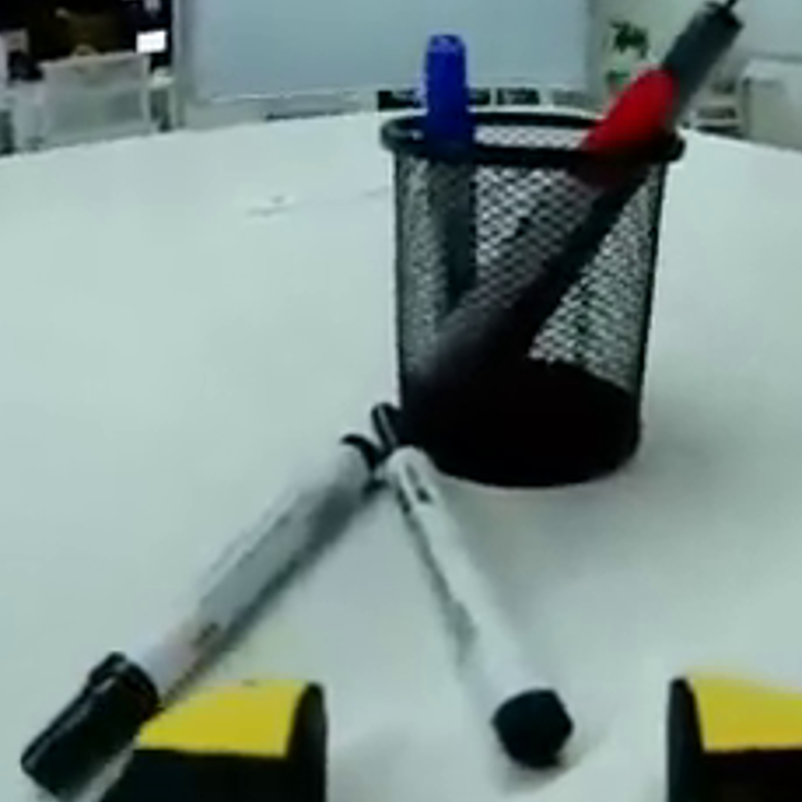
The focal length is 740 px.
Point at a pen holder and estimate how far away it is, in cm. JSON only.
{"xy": [513, 225], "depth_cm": 18.1}
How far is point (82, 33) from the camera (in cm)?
471.4
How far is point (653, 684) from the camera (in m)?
0.141
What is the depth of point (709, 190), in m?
0.630
